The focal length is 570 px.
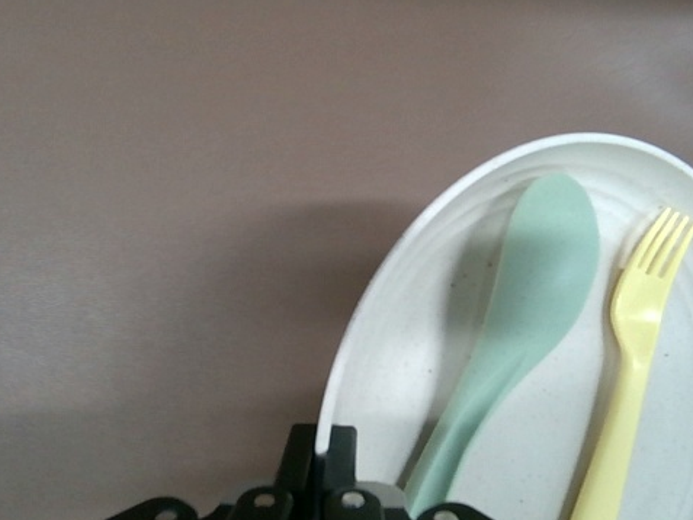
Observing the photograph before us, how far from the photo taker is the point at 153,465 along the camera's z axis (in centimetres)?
25.7

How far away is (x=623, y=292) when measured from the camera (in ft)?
0.65

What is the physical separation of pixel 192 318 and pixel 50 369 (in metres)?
0.07

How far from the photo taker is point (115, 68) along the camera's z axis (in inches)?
10.62

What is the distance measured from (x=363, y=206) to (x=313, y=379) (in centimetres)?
8.9

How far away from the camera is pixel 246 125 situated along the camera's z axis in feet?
0.91

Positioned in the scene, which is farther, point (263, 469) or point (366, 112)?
point (366, 112)

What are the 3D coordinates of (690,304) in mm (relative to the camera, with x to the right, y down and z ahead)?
(132, 17, 212)

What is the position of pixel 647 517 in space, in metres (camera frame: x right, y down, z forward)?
(0.117, 0.101, 0.214)

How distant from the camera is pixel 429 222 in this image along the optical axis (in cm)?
17.1

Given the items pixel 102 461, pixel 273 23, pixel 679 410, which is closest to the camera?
pixel 679 410

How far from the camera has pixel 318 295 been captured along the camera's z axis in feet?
0.90

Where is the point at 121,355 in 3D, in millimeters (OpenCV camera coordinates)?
(-103, 44, 259)

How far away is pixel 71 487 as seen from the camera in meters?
0.25

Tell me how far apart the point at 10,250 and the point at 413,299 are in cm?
19.0

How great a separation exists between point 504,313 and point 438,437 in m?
0.05

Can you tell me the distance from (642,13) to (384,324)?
265 millimetres

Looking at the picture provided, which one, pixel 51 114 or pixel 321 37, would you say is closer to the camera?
pixel 51 114

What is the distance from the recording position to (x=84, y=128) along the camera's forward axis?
265mm

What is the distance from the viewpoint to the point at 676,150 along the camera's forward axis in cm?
31.3

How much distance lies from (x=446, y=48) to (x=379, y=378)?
196 mm

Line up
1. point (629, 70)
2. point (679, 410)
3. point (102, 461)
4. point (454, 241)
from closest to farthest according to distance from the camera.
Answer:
1. point (454, 241)
2. point (679, 410)
3. point (102, 461)
4. point (629, 70)

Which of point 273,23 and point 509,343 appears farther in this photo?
point 273,23
